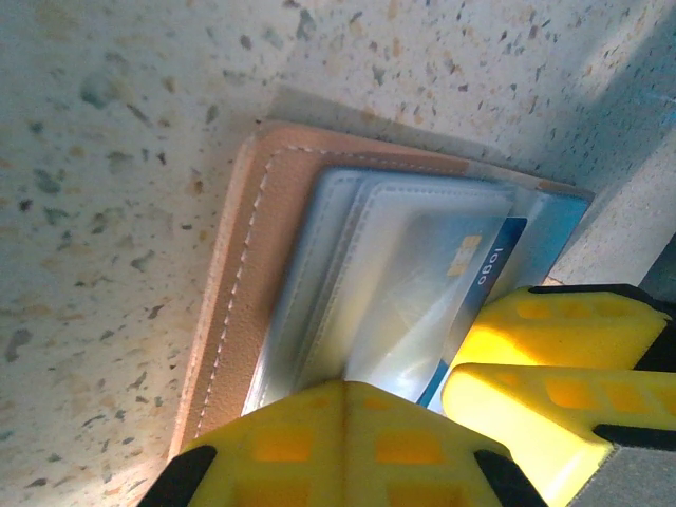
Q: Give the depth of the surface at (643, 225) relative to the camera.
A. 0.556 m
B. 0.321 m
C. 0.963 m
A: B
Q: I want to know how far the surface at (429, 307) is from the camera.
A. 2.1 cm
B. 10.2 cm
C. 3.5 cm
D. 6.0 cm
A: B
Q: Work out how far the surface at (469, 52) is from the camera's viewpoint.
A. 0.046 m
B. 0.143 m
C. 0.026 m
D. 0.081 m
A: D
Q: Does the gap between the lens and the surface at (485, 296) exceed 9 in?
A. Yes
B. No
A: B
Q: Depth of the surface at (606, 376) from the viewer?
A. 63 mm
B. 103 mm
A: B
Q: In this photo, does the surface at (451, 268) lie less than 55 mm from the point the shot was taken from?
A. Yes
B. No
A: B
